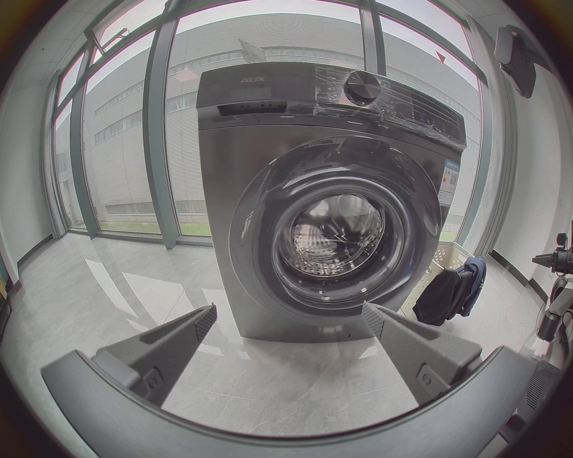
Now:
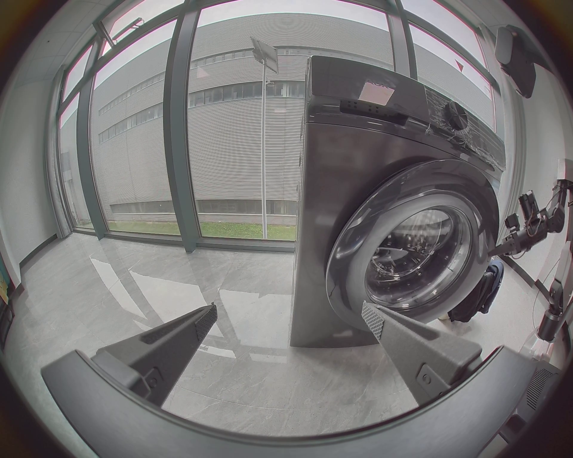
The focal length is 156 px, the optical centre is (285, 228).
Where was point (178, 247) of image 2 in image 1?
[160, 245]
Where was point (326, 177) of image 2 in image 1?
[219, 175]
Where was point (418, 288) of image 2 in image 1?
[358, 287]
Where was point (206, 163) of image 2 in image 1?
[182, 165]
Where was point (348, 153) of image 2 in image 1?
[234, 151]
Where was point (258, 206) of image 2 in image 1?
hidden
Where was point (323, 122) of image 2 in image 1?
[210, 127]
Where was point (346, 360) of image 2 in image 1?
[295, 356]
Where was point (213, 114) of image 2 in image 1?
[187, 119]
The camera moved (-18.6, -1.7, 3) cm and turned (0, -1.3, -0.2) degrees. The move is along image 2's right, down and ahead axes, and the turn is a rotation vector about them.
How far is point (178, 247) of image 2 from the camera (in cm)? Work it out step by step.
In image 1: (160, 245)
Lens distortion: too large to triangulate
Depth by eye ≈ 113.7 cm
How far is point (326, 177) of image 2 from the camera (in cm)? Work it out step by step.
In image 1: (219, 175)
Lens distortion: too large to triangulate
Depth by eye ≈ 24.6 cm
